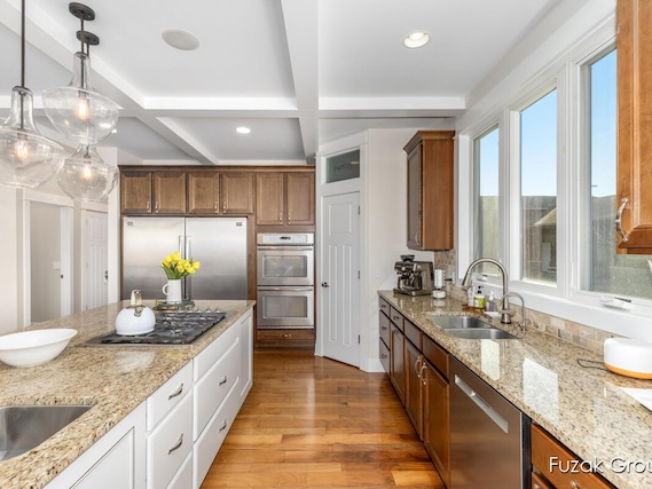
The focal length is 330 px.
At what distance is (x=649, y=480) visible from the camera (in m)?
0.70

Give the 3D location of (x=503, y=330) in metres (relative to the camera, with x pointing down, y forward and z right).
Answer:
(0.50, 1.93, 1.02)

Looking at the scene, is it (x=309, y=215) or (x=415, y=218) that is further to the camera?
(x=309, y=215)

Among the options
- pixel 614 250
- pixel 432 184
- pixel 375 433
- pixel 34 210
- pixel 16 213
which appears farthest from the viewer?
pixel 34 210

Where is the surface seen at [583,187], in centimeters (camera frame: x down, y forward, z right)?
(-29, 169, 129)

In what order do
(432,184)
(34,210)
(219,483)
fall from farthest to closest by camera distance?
(34,210) > (432,184) > (219,483)

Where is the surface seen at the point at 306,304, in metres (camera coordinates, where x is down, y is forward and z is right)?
(0.78, 4.32, -0.26)

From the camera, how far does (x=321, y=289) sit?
13.7 feet

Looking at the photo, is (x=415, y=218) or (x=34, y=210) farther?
(x=34, y=210)

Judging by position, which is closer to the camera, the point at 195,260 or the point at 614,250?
the point at 614,250

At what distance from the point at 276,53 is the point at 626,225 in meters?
2.08

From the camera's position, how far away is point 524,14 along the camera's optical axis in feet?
6.10

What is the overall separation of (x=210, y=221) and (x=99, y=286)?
9.65 feet

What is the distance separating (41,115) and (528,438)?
437 centimetres

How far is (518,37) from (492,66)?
35 cm

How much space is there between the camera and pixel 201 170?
4407mm

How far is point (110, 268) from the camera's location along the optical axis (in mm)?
4270

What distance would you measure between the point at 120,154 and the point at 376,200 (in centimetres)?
343

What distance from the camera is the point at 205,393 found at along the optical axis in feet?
5.93

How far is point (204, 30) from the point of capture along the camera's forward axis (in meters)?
1.93

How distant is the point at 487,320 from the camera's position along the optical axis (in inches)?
85.6

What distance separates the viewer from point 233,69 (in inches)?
93.3

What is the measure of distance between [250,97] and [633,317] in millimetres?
2847
